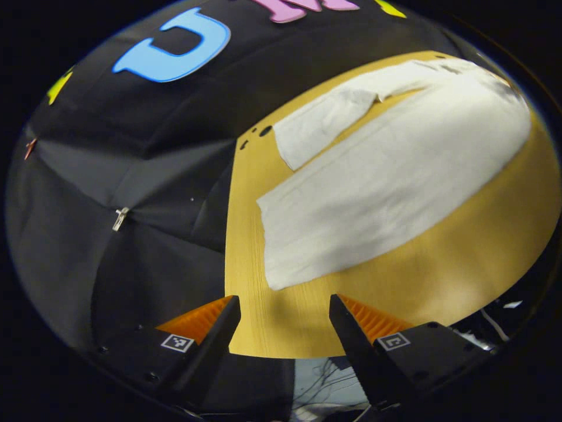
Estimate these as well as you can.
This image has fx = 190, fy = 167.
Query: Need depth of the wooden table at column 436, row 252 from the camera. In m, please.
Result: About 0.138m.
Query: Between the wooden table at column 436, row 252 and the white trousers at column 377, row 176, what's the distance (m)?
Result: About 0.136m.
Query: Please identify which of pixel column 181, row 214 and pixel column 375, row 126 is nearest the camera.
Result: Pixel column 375, row 126.
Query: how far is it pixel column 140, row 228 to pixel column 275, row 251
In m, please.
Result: About 0.580m.
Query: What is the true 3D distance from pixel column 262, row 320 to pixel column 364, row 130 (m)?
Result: About 0.385m.
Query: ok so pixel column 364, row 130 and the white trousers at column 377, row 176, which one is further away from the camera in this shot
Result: Pixel column 364, row 130.
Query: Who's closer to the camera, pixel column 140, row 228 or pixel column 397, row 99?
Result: Pixel column 397, row 99.
